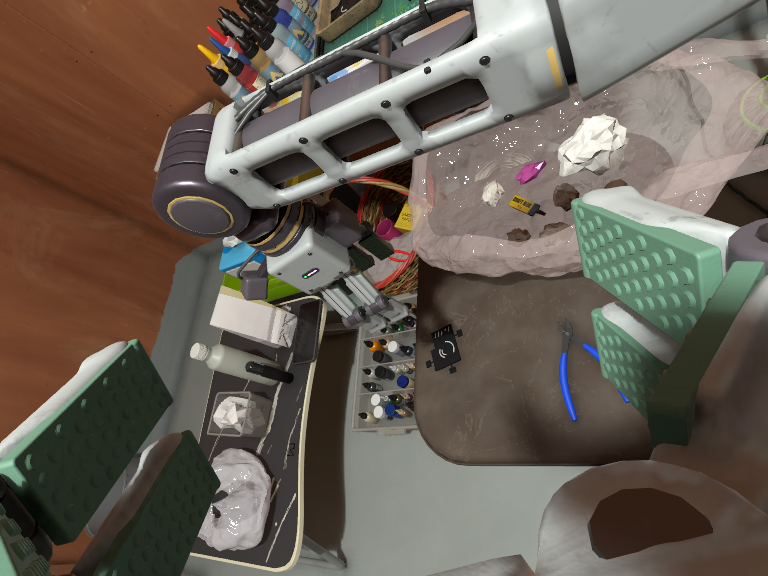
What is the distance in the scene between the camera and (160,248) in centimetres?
204.2

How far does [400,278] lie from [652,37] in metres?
1.04

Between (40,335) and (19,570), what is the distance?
1.94 metres

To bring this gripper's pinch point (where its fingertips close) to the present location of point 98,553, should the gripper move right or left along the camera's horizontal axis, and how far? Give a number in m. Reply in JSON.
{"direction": "left", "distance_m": 0.057}

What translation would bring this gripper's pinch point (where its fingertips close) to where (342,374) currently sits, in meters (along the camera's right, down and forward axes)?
(-0.122, 0.239, 1.301)

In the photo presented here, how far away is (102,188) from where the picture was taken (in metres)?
1.77

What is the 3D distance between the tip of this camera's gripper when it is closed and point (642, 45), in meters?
0.22

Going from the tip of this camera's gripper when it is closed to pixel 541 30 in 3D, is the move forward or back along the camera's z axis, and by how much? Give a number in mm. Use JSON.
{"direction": "forward", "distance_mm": 111}

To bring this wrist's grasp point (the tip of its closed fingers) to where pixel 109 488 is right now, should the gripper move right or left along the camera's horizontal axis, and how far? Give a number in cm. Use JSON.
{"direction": "left", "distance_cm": 5.5}

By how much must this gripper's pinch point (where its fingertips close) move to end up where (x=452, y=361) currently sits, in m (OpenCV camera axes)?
(0.101, 0.089, 0.569)

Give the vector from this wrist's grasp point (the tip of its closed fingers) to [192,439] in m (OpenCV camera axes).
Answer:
(-0.051, 0.024, 0.005)

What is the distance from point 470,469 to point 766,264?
1.10 metres

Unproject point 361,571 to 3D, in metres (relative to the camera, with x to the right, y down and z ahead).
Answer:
(-0.054, 0.680, 1.153)

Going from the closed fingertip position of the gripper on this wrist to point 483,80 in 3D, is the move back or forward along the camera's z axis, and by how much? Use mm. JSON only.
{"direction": "forward", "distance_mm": 136}

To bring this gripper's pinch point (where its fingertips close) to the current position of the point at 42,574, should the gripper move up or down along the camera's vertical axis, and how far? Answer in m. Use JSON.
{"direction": "down", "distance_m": 0.020}

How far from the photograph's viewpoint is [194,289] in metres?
2.13

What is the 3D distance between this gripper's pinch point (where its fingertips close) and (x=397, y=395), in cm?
111.6

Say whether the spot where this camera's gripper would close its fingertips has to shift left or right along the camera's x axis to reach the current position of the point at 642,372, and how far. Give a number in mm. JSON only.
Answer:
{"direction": "right", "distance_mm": 58}

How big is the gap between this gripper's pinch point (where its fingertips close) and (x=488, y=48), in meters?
0.20

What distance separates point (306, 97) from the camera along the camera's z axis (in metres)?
0.32
